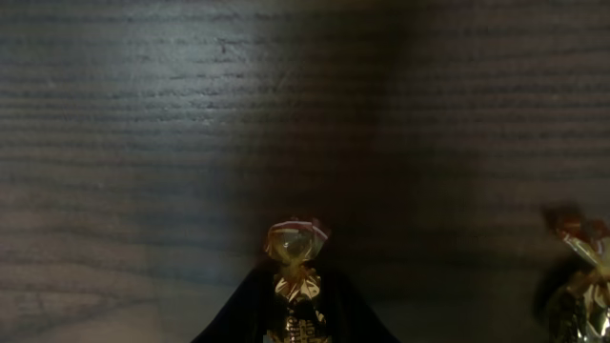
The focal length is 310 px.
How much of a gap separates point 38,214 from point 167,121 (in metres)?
0.050

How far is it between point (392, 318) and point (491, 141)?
0.058m

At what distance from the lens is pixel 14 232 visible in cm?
9.2

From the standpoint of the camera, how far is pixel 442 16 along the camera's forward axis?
0.073 metres

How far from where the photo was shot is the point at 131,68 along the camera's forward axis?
0.077 m

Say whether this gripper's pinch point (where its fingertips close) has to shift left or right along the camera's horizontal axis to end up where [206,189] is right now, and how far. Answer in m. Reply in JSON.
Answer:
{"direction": "left", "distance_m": 0.027}

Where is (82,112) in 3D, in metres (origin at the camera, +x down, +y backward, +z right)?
(-0.016, -0.082, -0.058)

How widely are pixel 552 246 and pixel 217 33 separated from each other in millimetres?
104

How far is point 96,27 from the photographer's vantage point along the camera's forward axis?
75 mm

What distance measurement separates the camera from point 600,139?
0.079 m

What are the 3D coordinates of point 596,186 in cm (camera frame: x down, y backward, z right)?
(0.3, -8.2, 7.7)

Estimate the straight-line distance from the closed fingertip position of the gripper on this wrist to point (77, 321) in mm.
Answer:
75

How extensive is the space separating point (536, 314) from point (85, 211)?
5.23 inches

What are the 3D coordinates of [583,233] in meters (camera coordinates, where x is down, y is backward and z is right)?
(0.015, -0.078, 0.071)

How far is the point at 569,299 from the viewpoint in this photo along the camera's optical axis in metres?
0.079

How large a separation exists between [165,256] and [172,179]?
0.081 feet

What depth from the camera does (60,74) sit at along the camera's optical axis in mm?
79

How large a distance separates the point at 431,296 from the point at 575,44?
7.4 cm

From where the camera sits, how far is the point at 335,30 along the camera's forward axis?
7.5cm

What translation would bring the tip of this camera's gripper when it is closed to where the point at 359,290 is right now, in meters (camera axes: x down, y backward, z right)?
(0.004, 0.008, 0.016)

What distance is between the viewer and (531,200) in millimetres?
83
